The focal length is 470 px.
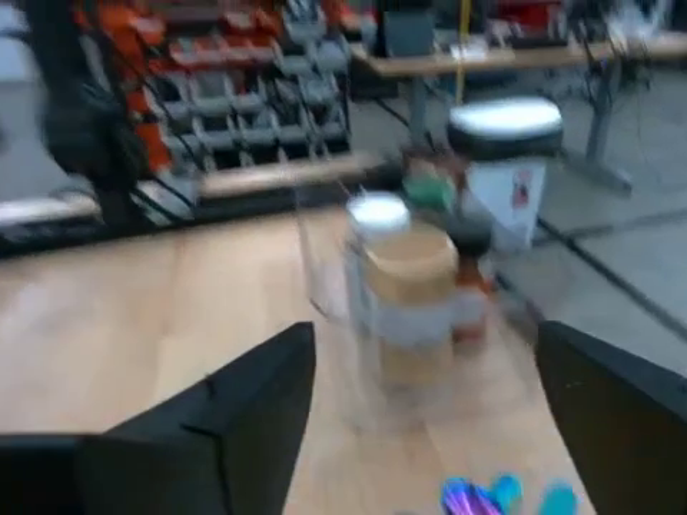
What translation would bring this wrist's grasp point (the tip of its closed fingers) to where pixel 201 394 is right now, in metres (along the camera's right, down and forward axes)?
(-0.040, 0.002, -0.037)

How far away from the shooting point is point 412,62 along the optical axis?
2.01 m

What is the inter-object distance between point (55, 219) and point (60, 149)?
12.7cm

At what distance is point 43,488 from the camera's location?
38 mm

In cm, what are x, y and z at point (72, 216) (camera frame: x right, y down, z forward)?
(-34.2, -5.2, 61.1)

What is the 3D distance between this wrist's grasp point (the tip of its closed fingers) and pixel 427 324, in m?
0.19

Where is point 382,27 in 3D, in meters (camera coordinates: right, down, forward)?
(0.172, -0.986, 1.971)

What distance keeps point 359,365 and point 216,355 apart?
123 mm

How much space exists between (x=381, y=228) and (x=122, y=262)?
0.34 metres

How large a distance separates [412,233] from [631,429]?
9.84 inches

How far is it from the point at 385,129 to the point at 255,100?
1.48 m

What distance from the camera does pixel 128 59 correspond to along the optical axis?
210.4cm

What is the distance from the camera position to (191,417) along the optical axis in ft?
0.21

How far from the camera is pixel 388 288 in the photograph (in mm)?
289

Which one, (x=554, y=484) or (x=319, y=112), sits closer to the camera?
(x=554, y=484)

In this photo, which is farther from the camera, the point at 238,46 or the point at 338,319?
the point at 238,46

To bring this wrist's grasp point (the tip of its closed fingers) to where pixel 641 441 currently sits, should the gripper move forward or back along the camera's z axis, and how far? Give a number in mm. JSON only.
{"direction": "back", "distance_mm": 41}

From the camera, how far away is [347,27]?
80.43 inches

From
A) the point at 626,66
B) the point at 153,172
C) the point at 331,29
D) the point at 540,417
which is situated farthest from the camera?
the point at 626,66

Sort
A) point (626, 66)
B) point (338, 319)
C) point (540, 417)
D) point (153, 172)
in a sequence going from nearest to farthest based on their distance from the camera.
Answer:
point (540, 417), point (338, 319), point (153, 172), point (626, 66)

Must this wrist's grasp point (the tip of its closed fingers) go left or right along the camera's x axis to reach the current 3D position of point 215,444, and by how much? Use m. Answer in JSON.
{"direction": "left", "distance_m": 0.035}

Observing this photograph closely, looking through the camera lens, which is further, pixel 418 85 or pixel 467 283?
pixel 418 85

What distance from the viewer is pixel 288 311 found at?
44.1 centimetres

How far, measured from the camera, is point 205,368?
386 mm

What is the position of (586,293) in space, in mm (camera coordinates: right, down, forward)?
(956, 143, 1744)

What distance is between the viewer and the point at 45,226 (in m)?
0.59

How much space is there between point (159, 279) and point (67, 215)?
0.676ft
